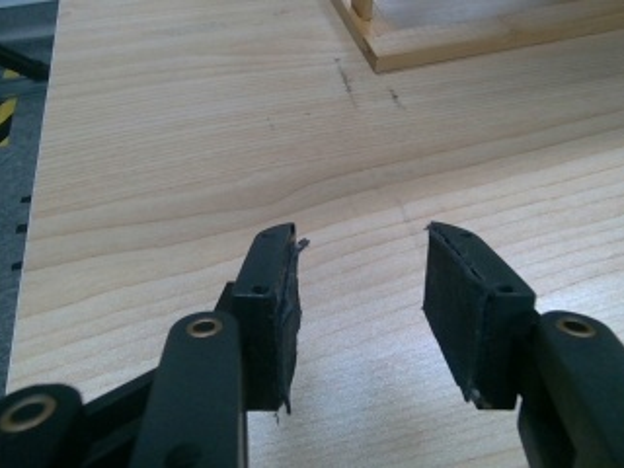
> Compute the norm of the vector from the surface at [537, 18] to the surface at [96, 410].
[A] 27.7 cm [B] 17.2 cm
A
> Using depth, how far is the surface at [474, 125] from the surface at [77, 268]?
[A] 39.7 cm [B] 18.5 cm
B
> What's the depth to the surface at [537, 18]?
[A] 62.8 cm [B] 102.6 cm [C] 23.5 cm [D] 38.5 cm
C
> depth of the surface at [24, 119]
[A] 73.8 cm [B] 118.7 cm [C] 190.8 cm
B
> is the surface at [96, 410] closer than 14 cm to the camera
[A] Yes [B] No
A
